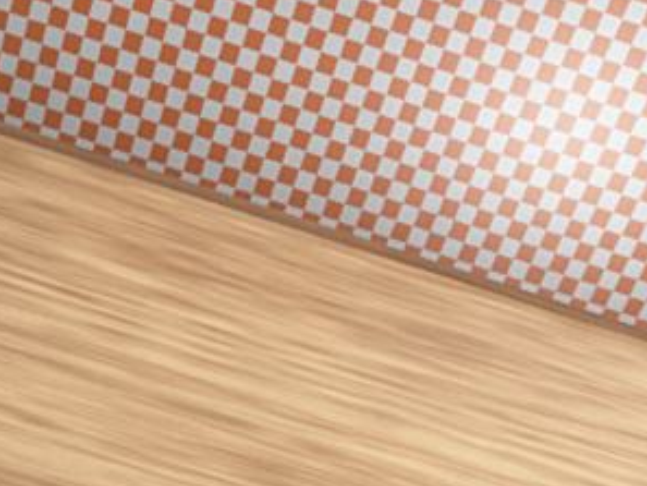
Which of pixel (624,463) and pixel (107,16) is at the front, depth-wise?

pixel (624,463)

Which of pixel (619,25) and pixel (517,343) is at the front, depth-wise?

pixel (517,343)

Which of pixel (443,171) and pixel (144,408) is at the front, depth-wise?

pixel (144,408)

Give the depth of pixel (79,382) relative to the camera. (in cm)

23.0

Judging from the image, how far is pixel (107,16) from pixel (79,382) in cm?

79.2

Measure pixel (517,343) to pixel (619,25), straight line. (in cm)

86.2

